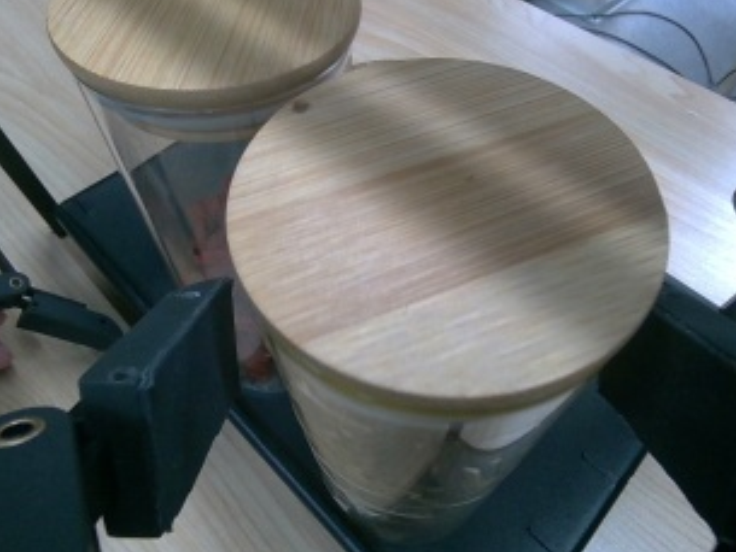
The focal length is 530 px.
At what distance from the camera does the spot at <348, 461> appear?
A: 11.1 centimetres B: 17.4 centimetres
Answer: A
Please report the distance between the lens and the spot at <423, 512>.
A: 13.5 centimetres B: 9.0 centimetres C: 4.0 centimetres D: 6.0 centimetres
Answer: A
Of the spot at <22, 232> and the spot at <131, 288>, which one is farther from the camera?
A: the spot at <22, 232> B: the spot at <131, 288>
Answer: A
